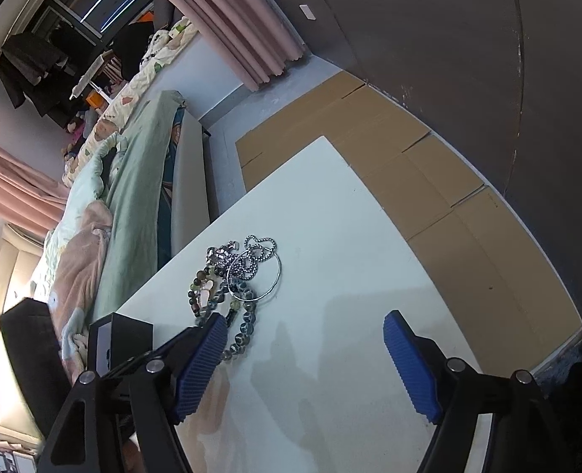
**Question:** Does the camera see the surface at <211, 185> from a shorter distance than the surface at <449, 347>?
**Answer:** no

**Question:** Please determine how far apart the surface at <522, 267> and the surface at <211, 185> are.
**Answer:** approximately 128.4 cm

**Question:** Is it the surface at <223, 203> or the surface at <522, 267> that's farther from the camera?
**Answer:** the surface at <223, 203>

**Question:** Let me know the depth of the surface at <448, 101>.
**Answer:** approximately 50.5 cm

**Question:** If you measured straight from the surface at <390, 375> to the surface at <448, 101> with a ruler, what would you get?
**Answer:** approximately 66.4 cm

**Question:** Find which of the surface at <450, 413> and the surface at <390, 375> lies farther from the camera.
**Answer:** the surface at <390, 375>

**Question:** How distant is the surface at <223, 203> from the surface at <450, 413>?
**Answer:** approximately 113.3 cm

